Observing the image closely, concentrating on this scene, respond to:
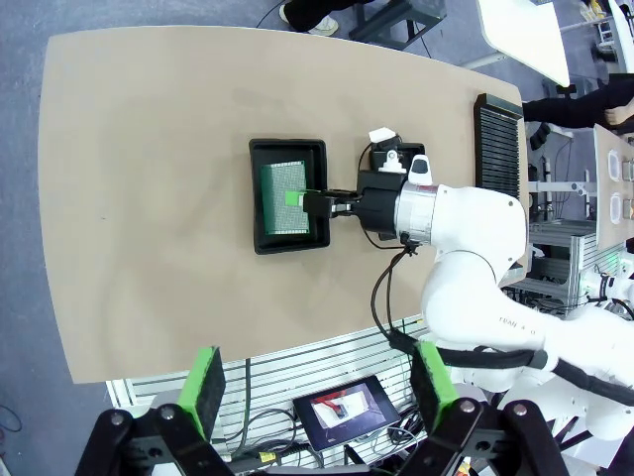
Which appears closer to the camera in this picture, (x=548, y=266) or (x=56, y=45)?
(x=56, y=45)

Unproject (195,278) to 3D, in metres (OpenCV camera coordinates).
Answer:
(-0.202, 0.060, 0.569)

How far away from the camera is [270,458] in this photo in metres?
0.772

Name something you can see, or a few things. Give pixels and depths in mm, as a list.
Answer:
- board [284,184]: 620 mm

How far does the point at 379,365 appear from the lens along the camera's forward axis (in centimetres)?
93.8

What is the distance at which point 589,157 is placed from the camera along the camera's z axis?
9.628 feet

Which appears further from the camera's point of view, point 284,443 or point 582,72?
point 582,72

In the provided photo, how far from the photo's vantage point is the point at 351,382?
899 mm

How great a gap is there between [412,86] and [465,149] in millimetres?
210

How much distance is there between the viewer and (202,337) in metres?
0.583

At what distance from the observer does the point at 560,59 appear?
3.443 feet

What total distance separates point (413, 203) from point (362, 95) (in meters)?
0.329

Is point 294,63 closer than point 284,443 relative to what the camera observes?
Yes

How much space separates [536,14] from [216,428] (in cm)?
169.2

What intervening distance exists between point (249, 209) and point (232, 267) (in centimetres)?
10.2

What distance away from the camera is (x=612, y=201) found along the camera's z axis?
1.363 meters

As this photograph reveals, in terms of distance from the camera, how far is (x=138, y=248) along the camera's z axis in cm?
52.3

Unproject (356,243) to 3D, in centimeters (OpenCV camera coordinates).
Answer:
(7.6, 0.2, 69.7)
